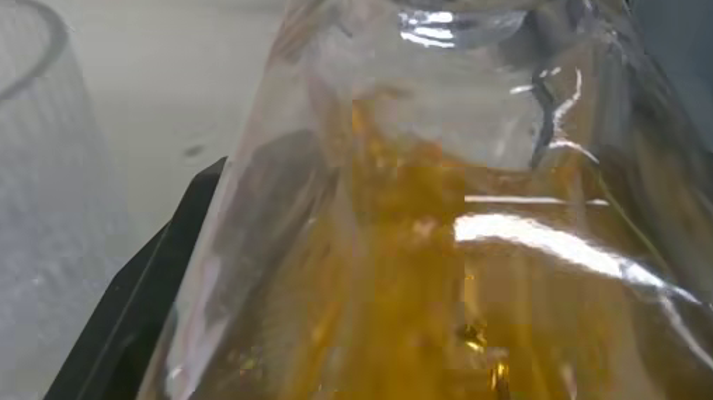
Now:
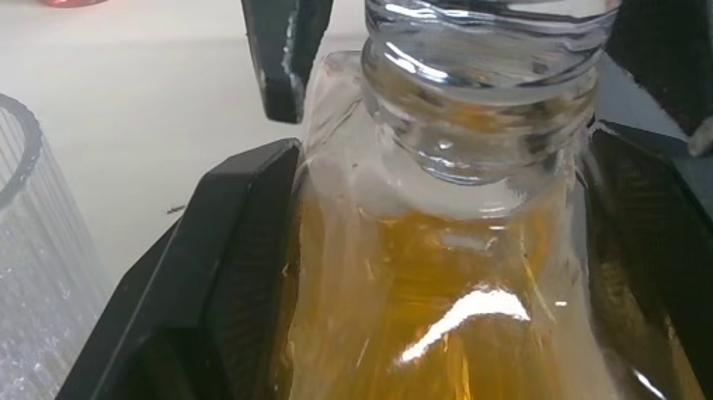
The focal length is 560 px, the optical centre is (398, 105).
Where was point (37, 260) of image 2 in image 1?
[56, 157]
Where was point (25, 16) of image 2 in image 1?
out of view
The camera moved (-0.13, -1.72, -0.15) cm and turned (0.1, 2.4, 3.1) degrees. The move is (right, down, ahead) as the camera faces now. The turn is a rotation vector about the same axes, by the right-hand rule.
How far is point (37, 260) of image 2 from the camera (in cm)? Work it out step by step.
Same point in image 1: (56, 157)
Lens distortion: small
Without the rotation = (56, 157) rotated by (-0.1, -2.4, -3.1) degrees = (26, 179)
Parallax in y = 179 − 260 = -81 px
Pixels from centre = 179 − 105 = 74 px
Depth = (focal length × move down − pixels from centre × move ahead) ÷ parallax = (560 × (-1.72) − 74 × (-0.15)) ÷ (-81) = (-963.2 − (-11.1)) ÷ (-81) = -952.1 ÷ (-81) = 11.8 cm
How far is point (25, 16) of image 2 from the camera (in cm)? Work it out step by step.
Same point in image 1: out of view, so can't triangulate
Estimated depth ≈ 34.3 cm
